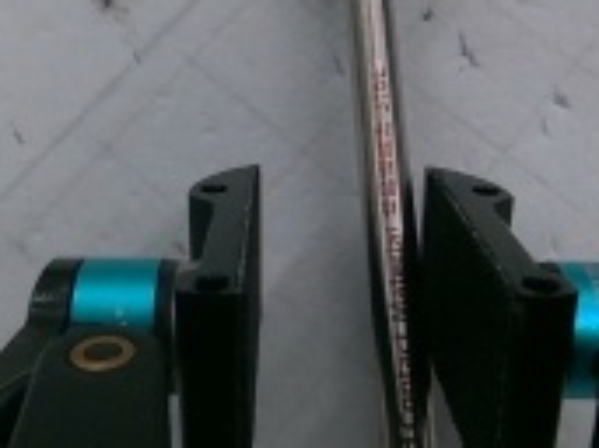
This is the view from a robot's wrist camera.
[request] Range to the thin metal shaft at x=380, y=215, in centimeters? Roughly is fine. Just the number.
[reply] 9
[request] Find the distance between the surface at x=306, y=85 and the camera. Measure in centimeters. Roughly is fine. Just the number.
[reply] 12
[request] does the surface at x=369, y=341 sit further than 17 cm away from the lens
Answer yes or no.
[reply] no
[request] Is the separation between the surface at x=464, y=383 and the camera under 6 cm? Answer yes or no.
[reply] no
[request] What distance separates the surface at x=464, y=383 from the thin metal shaft at x=380, y=215, in centimeters? Roughly is fine. Just the number.
[reply] 2
[request] I wonder if the surface at x=113, y=211 is further away from the camera than the surface at x=71, y=306. Answer yes or no.
[reply] yes
[request] What depth does the camera see the surface at x=453, y=344 at, in centimeters? Roughly is fine. Just the number.
[reply] 8
[request] Tell me the distance from the camera to the surface at x=411, y=106. Measure in centimeters. Roughly is fine. Just the number.
[reply] 12
